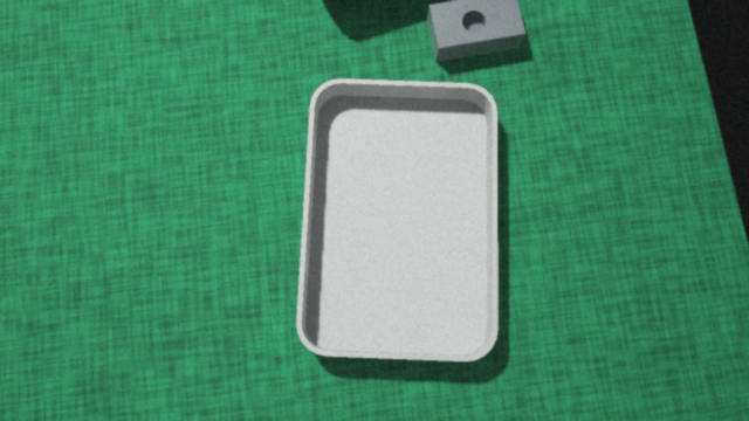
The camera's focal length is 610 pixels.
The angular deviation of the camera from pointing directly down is 11 deg.
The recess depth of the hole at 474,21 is 10mm.
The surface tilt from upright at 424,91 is 1 deg.
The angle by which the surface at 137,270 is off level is 0 deg.
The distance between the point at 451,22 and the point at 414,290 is 197mm.
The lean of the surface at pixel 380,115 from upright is 90 deg.
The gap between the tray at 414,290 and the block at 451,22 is 27mm.
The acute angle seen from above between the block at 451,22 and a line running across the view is 10 deg.
